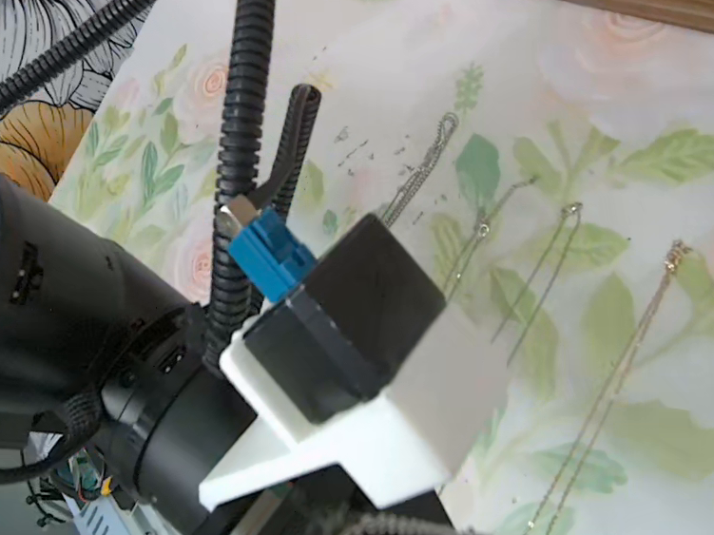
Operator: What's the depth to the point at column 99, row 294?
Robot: 7.8 inches
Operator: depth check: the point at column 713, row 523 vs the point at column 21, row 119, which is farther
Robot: The point at column 21, row 119
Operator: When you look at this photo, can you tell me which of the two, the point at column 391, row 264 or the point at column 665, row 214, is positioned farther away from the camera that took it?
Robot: The point at column 665, row 214
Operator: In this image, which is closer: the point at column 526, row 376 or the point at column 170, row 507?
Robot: The point at column 170, row 507
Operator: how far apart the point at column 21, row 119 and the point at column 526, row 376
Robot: 25.0 inches
